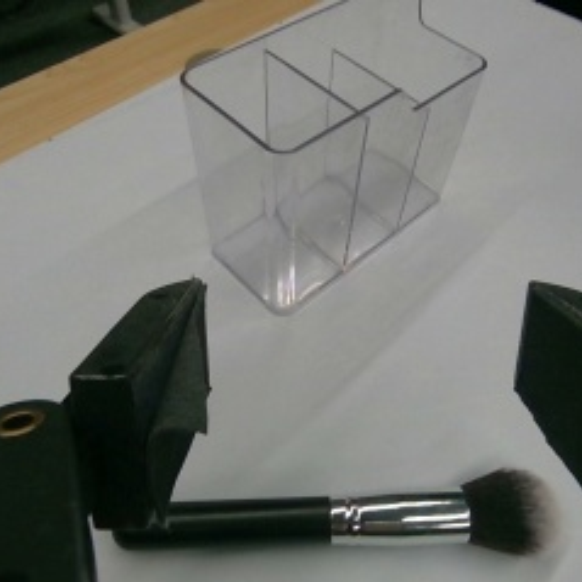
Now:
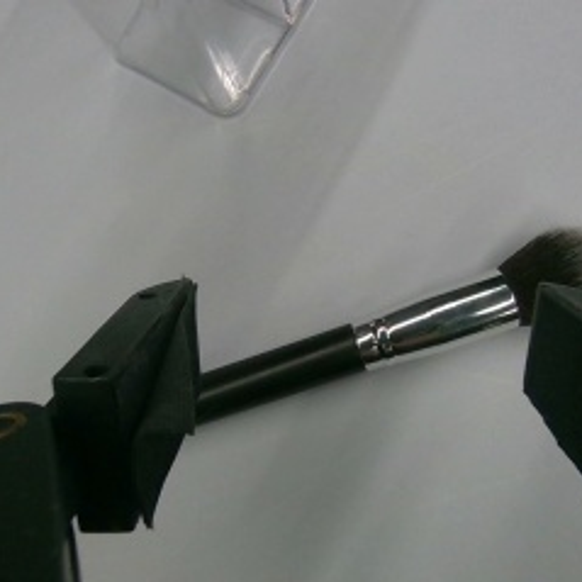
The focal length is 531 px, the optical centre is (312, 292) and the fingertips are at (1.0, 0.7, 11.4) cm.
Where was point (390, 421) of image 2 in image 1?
out of view
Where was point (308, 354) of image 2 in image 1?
[287, 509]
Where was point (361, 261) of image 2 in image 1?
[350, 451]
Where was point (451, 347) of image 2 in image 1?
[409, 543]
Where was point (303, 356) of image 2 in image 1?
[282, 510]
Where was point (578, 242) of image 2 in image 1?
[525, 479]
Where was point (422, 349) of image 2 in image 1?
[384, 536]
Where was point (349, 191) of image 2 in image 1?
[355, 394]
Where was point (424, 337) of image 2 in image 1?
[389, 526]
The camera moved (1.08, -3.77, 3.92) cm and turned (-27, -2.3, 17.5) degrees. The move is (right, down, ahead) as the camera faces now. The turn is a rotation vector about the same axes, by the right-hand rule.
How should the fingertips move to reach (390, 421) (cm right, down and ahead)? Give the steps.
Same point in image 1: out of view, so can't triangulate
Depth by eye ~ 17.9 cm
Right of the camera = (x - centre x) * depth / focal length = (390 - 312) * 17.9 / 531 = 2.6 cm
Down from the camera = (y - centre y) * depth / focal length = (421 - 292) * 17.9 / 531 = 4.3 cm
Offset = (right, down, depth) - fingertips = (2.6, 4.3, 17.9) - (1.0, 0.7, 11.4) = (1.6, 3.6, 6.5) cm
Between the fingers? no
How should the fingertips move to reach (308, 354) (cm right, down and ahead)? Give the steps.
Same point in image 1: (287, 509)
Lens distortion: small
Corrected for the turn = (287, 509) rotated by (27, 2.3, -17.5) degrees = (334, 246)
Disparity in y = 246 - 354 = -108 px
Pixels from centre = 246 - 292 = -46 px
Depth = (focal length * move down - pixels from centre * move ahead) / disparity = (531 * (-3.77) - (-46) * 3.92) / (-108) = (-2001.87 - (-180.32)) / (-108) = -1821.55 / (-108) = 16.9 cm
Right of the camera = (x - centre x) * depth / focal length = (308 - 312) * 16.9 / 531 = -0.1 cm
Down from the camera = (y - centre y) * depth / focal length = (354 - 292) * 16.9 / 531 = 2.0 cm
Offset = (right, down, depth) - fingertips = (-0.1, 2.0, 16.9) - (1.0, 0.7, 11.4) = (-1.1, 1.3, 5.5) cm
Between the fingers? no
